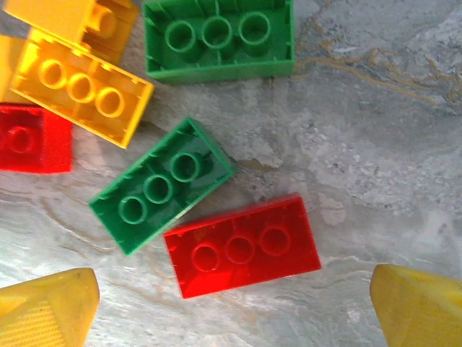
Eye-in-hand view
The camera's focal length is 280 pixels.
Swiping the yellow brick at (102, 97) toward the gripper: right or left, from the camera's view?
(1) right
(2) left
1
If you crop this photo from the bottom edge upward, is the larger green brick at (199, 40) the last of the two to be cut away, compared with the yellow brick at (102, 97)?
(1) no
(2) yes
2
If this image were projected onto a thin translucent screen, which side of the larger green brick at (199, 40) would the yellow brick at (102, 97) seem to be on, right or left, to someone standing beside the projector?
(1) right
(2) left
2
